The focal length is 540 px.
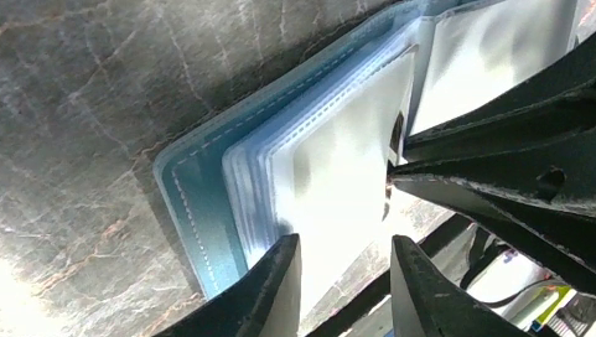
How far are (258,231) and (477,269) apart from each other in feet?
0.836

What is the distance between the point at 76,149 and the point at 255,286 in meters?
0.045

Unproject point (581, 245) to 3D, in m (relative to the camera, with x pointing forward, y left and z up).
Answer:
(0.148, -0.083, -0.023)

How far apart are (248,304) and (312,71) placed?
0.218ft

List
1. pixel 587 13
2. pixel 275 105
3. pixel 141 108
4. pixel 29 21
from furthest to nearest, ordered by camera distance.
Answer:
pixel 587 13, pixel 275 105, pixel 141 108, pixel 29 21

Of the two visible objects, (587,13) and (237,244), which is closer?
(237,244)

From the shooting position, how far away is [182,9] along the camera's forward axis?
4.21 inches

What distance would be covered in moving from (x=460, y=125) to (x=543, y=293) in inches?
23.75

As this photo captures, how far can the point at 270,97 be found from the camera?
5.31 inches

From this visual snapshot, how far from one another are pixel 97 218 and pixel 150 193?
0.51 inches

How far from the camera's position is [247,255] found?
0.167 meters

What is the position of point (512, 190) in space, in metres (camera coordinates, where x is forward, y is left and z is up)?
(0.135, -0.056, -0.006)

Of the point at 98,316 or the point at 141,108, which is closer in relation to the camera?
the point at 141,108

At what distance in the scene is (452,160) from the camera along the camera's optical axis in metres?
0.162

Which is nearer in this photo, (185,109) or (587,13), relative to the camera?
(185,109)

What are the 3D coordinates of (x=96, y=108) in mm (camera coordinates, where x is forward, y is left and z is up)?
(109, 39, 12)

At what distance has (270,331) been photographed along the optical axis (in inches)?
3.47

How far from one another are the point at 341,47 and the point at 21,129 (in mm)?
76

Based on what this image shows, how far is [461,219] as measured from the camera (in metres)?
0.315

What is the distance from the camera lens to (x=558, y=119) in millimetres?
132

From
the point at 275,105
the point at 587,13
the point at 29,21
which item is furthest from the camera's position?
the point at 587,13

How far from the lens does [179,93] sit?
0.119 metres

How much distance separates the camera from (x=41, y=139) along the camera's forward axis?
0.345 feet
